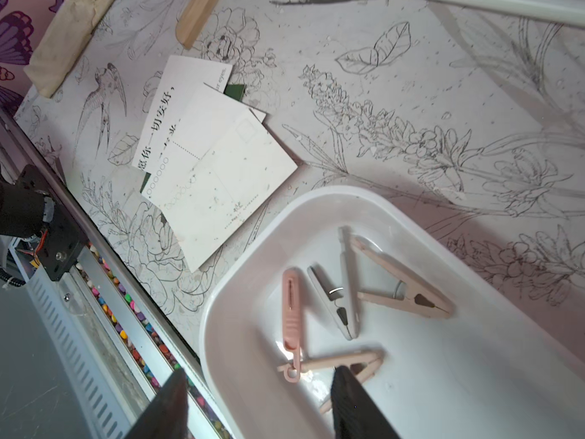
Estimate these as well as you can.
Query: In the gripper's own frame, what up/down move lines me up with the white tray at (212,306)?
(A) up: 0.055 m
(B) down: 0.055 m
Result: B
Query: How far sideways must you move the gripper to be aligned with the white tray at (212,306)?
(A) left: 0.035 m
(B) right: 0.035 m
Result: A
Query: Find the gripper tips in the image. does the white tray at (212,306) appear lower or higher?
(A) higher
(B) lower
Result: A
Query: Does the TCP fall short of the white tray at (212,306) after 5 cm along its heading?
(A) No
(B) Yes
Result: B
